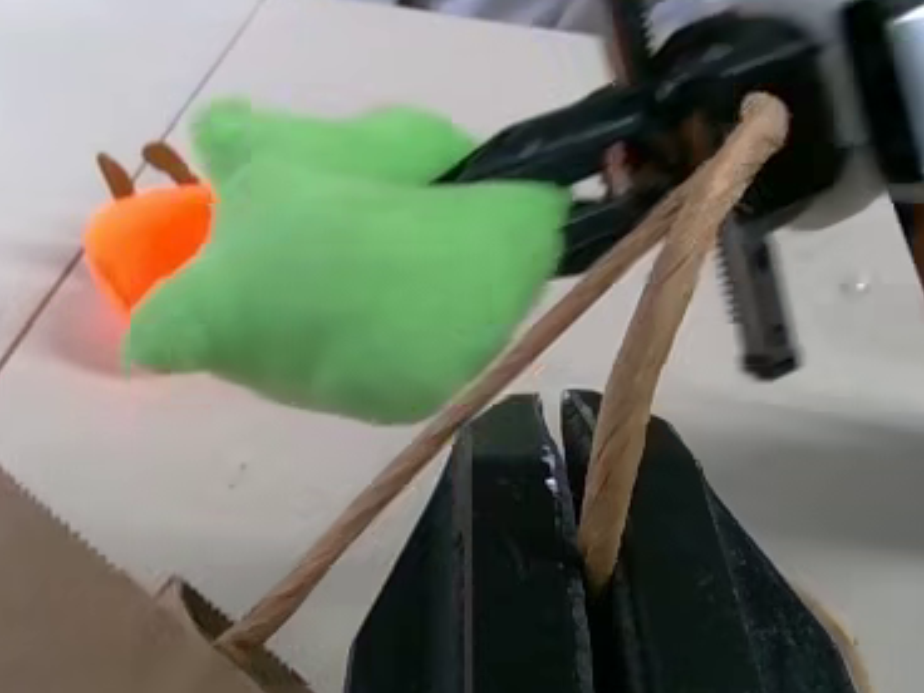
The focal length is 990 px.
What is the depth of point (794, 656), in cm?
6.3
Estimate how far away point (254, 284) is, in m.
0.181
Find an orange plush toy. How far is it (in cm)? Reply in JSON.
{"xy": [146, 232], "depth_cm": 36.8}
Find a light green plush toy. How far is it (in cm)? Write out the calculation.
Position in the image: (355, 290)
Edge pixels: (214, 222), (533, 303)
Apparent size = √((533 - 214)² + (303 - 222)²) = 329 px
Physical size ≈ 6.4 cm
Distance = focal length · physical size / apparent size = 990 · 6.4 / 329 = 19.3 cm
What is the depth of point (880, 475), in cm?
38.1
